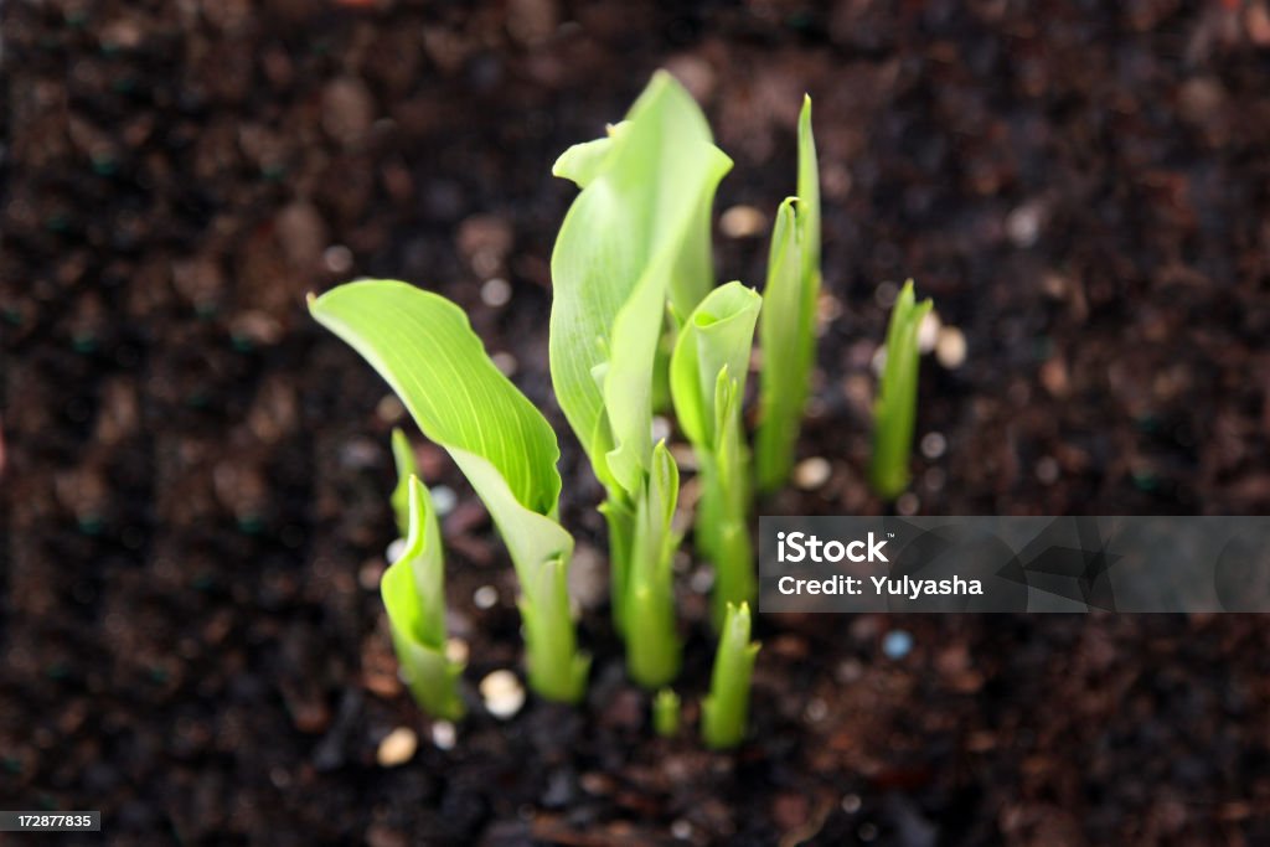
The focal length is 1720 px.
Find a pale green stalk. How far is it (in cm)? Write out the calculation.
Pixel: (789, 319)
Endpoints: (770, 490), (808, 98)
Apparent span = √((808 - 770)² + (490 - 98)²) = 394 px
Physical span ≈ 7.2 cm
Depth = focal length × physical span / apparent span = 1720 × 7.2 / 394 = 31.4 cm
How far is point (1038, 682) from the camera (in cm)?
35.0
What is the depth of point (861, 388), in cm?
38.3
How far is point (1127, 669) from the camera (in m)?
0.350
